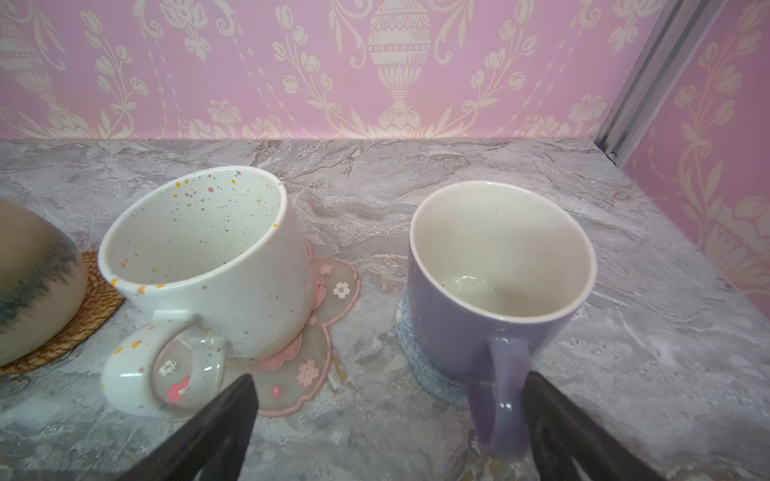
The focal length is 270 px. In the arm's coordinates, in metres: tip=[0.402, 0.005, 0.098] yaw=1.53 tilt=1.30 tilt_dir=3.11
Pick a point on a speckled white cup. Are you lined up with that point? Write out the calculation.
Speckled white cup: at (204, 256)
Going straight down, the gripper lands at: (391, 453)
Error right in the picture ≈ -0.133 m
Error up in the picture ≈ 0.098 m
Picture right, in the arm's axes = (cos(yaw), sin(yaw)) = (cos(1.53), sin(1.53)) = (0.041, 0.999)
Picture up, in the arm's axes = (-sin(yaw), cos(yaw)) = (-0.999, 0.041)
Move = error right · picture right + error up · picture up = -0.133 · (0.041, 0.999) + 0.098 · (-0.999, 0.041) = (-0.103, -0.129) m
Goal = tip + move = (0.402, 0.005) + (-0.103, -0.129) = (0.299, -0.124) m
Distance to move = √((-0.103)² + (-0.129)²) = 0.165 m
Lined up (within 0.02 m)? 0.165 ≥ 0.02, so no
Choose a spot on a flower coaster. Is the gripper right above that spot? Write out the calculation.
Flower coaster: at (290, 376)
Going straight down, the gripper lands at: (391, 453)
Error right in the picture ≈ -0.067 m
Error up in the picture ≈ 0.037 m
Picture right, in the arm's axes = (cos(yaw), sin(yaw)) = (cos(1.53), sin(1.53)) = (0.041, 0.999)
Picture up, in the arm's axes = (-sin(yaw), cos(yaw)) = (-0.999, 0.041)
Move = error right · picture right + error up · picture up = -0.067 · (0.041, 0.999) + 0.037 · (-0.999, 0.041) = (-0.040, -0.065) m
Goal = tip + move = (0.402, 0.005) + (-0.040, -0.065) = (0.362, -0.060) m
Distance to move = √((-0.040)² + (-0.065)²) = 0.076 m
Lined up (within 0.02 m)? 0.076 ≥ 0.02, so no
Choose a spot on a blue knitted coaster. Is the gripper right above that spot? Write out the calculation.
Blue knitted coaster: at (445, 386)
Going straight down, the gripper lands at: (391, 453)
Error right in the picture ≈ 0.035 m
Error up in the picture ≈ 0.032 m
Picture right, in the arm's axes = (cos(yaw), sin(yaw)) = (cos(1.53), sin(1.53)) = (0.041, 0.999)
Picture up, in the arm's axes = (-sin(yaw), cos(yaw)) = (-0.999, 0.041)
Move = error right · picture right + error up · picture up = 0.035 · (0.041, 0.999) + 0.032 · (-0.999, 0.041) = (-0.031, 0.036) m
Goal = tip + move = (0.402, 0.005) + (-0.031, 0.036) = (0.371, 0.041) m
Distance to move = √((-0.031)² + 0.036²) = 0.048 m
Lined up (within 0.02 m)? 0.048 ≥ 0.02, so no
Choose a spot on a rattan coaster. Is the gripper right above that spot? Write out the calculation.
Rattan coaster: at (102, 299)
Going straight down, the gripper lands at: (391, 453)
Error right in the picture ≈ -0.237 m
Error up in the picture ≈ 0.092 m
Picture right, in the arm's axes = (cos(yaw), sin(yaw)) = (cos(1.53), sin(1.53)) = (0.041, 0.999)
Picture up, in the arm's axes = (-sin(yaw), cos(yaw)) = (-0.999, 0.041)
Move = error right · picture right + error up · picture up = -0.237 · (0.041, 0.999) + 0.092 · (-0.999, 0.041) = (-0.102, -0.233) m
Goal = tip + move = (0.402, 0.005) + (-0.102, -0.233) = (0.300, -0.228) m
Distance to move = √((-0.102)² + (-0.233)²) = 0.254 m
Lined up (within 0.02 m)? 0.254 ≥ 0.02, so no
